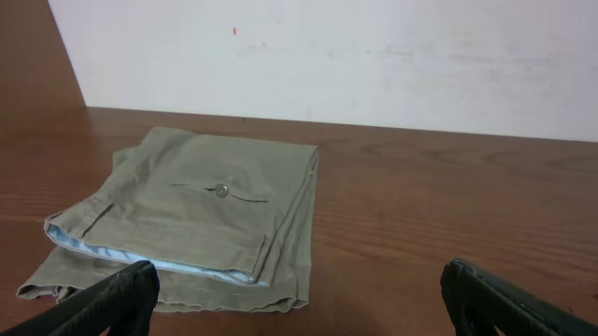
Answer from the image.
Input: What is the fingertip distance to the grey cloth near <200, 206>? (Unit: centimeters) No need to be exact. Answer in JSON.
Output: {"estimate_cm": 27}
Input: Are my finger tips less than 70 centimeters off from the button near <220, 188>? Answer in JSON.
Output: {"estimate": true}
